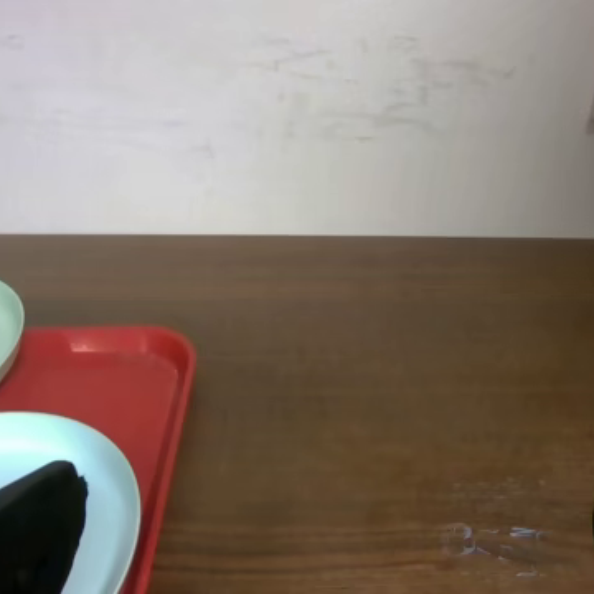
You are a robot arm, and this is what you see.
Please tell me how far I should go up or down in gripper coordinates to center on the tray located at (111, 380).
Move the gripper 14.2cm down.
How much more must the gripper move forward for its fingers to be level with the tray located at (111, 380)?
24.8cm from the fingertips.
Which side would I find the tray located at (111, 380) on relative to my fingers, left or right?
Should be left.
